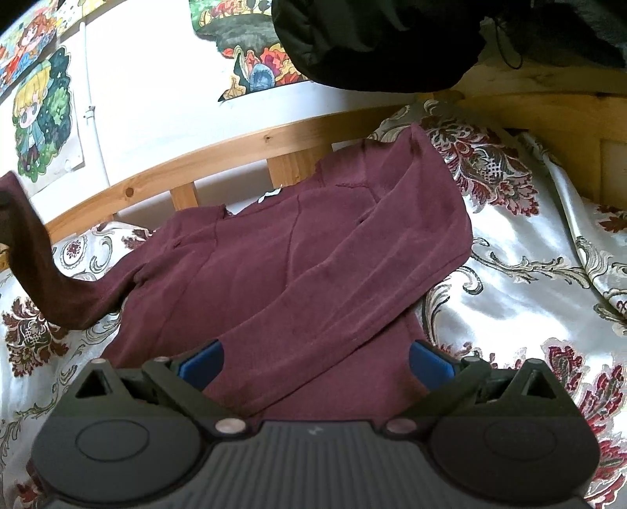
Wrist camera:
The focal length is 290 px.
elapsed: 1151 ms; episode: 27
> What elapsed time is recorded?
The recorded elapsed time is 1151 ms.
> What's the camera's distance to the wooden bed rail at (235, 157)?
Estimated at 477 mm.
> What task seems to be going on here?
Handling or folding a garment
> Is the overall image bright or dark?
Bright
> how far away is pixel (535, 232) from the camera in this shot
Pixel (535, 232) sits about 220 mm away.
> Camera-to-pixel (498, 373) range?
Looks like 78 mm.
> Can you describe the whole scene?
A maroon long-sleeved top lies on a shiny silver-white cover with red floral patterns, in front of a curved wooden rail. Colourful pictures hang on the white wall behind, and a black item hangs into view at the top. A dark gripper with two blue-padded fingers is at the bottom.
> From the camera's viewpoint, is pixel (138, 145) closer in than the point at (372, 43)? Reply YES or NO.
NO.
